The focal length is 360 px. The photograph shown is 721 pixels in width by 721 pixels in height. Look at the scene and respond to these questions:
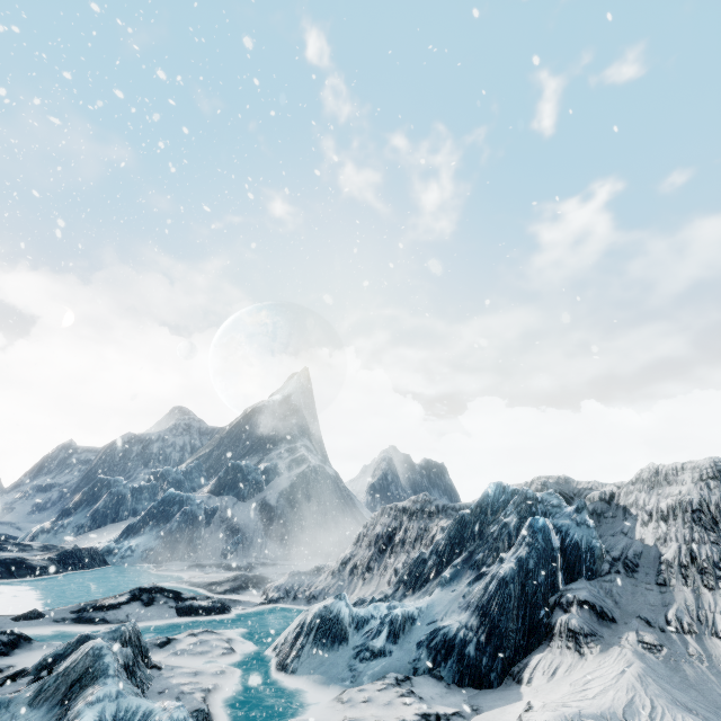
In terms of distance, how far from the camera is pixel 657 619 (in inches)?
324

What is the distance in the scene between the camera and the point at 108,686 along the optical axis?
17.7 ft

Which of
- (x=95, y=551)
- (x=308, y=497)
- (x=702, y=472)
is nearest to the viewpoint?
(x=702, y=472)

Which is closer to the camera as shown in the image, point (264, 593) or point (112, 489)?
point (264, 593)

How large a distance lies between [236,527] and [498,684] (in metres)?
33.2

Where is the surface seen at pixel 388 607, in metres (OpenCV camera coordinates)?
(0.81, 7.22, 10.52)

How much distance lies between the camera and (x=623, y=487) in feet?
43.9

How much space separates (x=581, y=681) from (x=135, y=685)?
8.28 m

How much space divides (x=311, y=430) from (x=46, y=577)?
48507mm

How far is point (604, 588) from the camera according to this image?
31.1 feet

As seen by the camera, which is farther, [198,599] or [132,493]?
[132,493]

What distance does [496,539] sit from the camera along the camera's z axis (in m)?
12.4

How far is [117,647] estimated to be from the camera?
23.0ft

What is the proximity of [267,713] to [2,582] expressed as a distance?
1983 centimetres

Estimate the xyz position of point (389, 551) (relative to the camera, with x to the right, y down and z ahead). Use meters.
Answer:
(1.42, 9.41, 17.77)

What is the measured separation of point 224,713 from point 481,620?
20.3 ft

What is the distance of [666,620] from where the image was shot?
26.6ft

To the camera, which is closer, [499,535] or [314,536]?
[499,535]

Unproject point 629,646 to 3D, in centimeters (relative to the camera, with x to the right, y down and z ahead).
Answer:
(571, 607, 766)

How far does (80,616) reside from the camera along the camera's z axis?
1183 cm

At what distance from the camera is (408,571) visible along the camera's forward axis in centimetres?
1301

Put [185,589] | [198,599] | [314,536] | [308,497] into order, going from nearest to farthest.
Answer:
1. [198,599]
2. [185,589]
3. [314,536]
4. [308,497]

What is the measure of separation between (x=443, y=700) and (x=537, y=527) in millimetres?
5667
